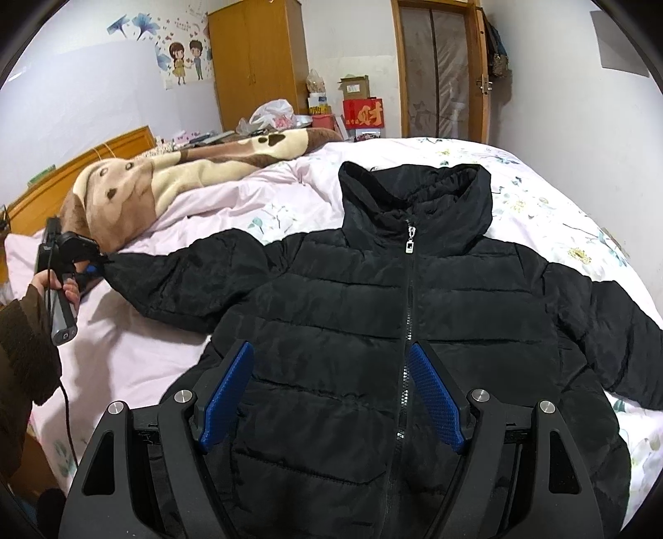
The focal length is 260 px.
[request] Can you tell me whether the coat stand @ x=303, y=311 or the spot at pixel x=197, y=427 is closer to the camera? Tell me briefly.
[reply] I don't see any coat stand in this image.
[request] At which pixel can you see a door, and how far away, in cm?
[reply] x=438, y=70, 196.1 centimeters
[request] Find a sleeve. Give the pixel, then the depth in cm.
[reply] x=182, y=277, 35.7 centimeters
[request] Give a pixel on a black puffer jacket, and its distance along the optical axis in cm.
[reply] x=331, y=298, 31.1 centimeters
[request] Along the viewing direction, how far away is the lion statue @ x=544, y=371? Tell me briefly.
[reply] I don't see the lion statue anywhere in the frame.
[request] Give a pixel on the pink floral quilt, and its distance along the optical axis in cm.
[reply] x=145, y=356, 30.4 centimeters
